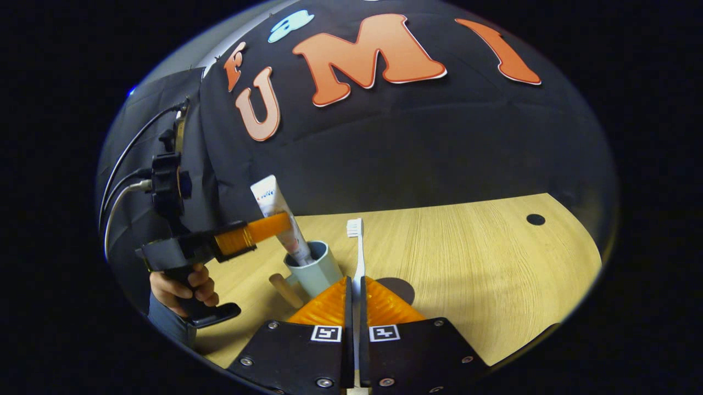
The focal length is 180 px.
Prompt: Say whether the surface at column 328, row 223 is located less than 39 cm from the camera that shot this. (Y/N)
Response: N

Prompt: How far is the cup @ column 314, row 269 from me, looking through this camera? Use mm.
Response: 200 mm

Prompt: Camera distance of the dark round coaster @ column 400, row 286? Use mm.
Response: 226 mm

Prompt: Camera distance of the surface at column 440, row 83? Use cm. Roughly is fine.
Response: 26 cm

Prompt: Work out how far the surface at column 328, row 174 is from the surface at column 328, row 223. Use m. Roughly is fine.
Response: 0.17 m

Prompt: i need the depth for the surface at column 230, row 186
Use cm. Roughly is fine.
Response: 79 cm

